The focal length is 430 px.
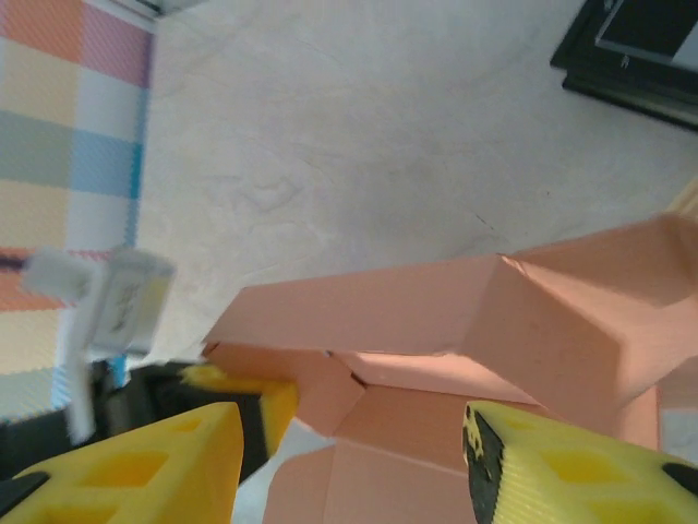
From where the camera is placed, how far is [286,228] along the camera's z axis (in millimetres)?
447

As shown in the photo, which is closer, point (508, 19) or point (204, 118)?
point (508, 19)

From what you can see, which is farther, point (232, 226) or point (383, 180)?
point (232, 226)

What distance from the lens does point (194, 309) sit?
1.779 feet

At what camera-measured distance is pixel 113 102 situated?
0.641 m

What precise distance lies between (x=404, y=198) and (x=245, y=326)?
210mm

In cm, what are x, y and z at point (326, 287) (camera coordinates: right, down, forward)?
(-0.7, 1.0, 18.0)

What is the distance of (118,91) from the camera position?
0.643 meters

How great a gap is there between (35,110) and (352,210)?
1.571 feet

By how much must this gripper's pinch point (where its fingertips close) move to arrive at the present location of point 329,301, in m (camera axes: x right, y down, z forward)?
(-0.007, -0.020, 0.078)

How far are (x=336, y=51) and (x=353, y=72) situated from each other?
1.31 inches

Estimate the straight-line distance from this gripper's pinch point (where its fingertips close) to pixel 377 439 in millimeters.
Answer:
158

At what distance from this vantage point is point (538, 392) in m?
0.127

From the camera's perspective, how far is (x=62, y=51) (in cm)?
58.1

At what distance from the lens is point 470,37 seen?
331 mm

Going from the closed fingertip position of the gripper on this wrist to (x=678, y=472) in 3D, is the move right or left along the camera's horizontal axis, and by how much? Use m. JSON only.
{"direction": "right", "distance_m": 0.047}

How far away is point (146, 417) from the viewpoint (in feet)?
0.552

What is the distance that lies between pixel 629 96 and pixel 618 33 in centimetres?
4.2

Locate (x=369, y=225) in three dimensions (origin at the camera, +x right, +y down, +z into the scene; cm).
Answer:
(2.3, -3.4, 38.5)

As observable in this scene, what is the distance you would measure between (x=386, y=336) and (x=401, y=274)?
0.028 m

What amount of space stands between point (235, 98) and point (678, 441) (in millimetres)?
509

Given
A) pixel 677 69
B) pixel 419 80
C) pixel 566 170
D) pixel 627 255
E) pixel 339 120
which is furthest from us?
pixel 339 120

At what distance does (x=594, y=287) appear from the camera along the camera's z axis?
0.420 ft

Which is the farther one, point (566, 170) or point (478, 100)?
point (478, 100)

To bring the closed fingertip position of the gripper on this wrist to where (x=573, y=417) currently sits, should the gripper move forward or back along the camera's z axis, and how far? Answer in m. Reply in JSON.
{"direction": "forward", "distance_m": 0.040}

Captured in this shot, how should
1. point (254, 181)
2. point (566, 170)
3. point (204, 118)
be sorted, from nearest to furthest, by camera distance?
point (566, 170)
point (254, 181)
point (204, 118)

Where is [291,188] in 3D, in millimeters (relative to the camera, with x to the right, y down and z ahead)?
(-54, -78, 443)
